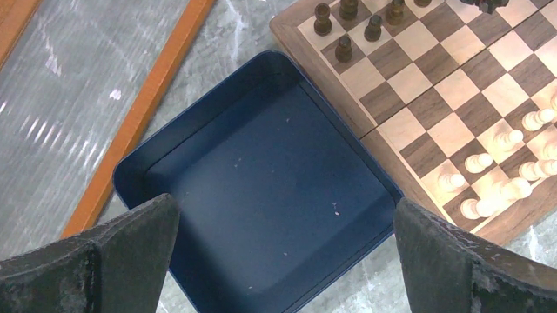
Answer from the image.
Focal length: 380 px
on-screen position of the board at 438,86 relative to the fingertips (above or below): above
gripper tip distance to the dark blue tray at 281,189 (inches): 8
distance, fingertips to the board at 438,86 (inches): 10
